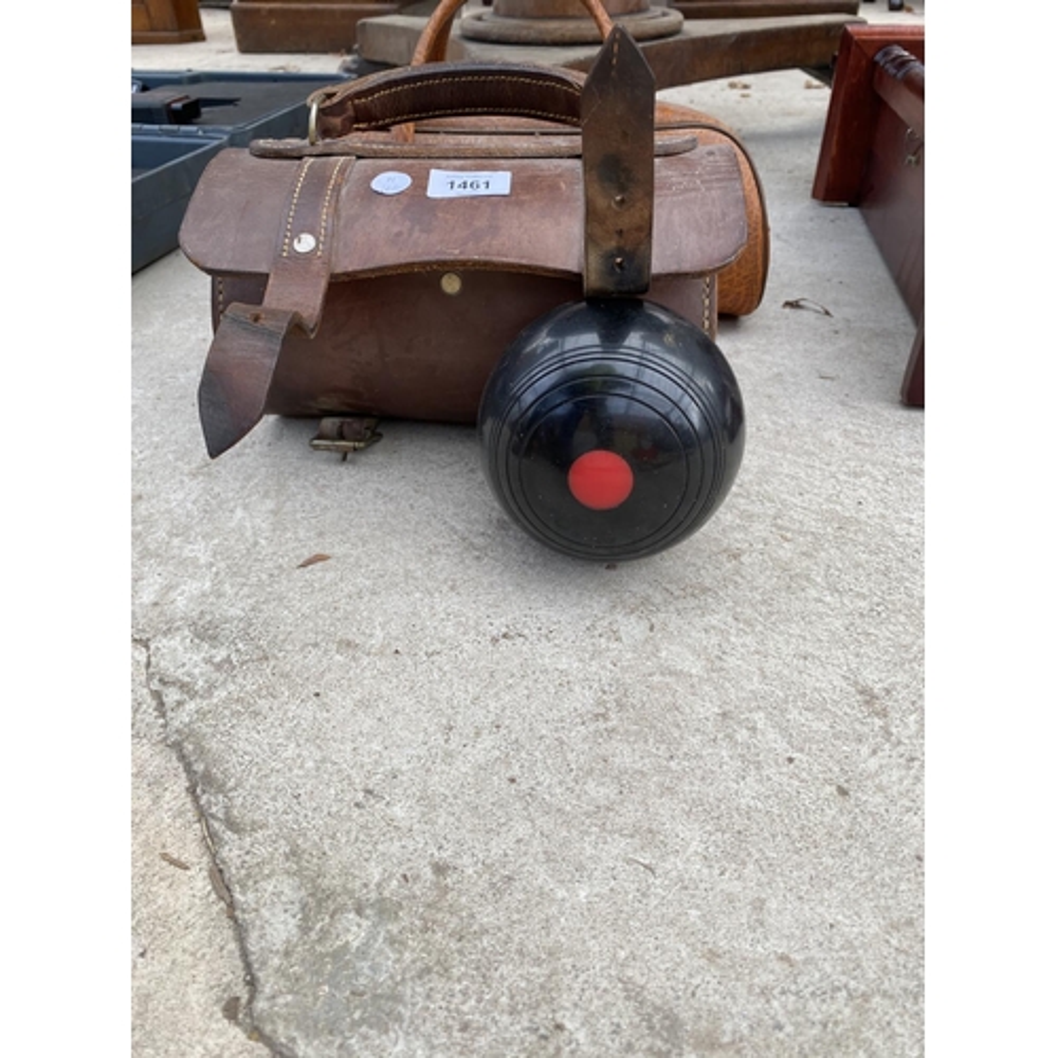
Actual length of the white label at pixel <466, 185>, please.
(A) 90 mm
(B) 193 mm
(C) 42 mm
(C)
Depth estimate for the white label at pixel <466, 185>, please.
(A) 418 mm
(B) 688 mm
(B)
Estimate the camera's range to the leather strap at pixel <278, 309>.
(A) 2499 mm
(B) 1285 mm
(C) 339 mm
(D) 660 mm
(D)
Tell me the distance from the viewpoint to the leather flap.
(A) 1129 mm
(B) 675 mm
(B)
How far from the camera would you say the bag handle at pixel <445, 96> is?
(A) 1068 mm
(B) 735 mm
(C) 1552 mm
(B)
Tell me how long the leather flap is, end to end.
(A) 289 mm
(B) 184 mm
(A)
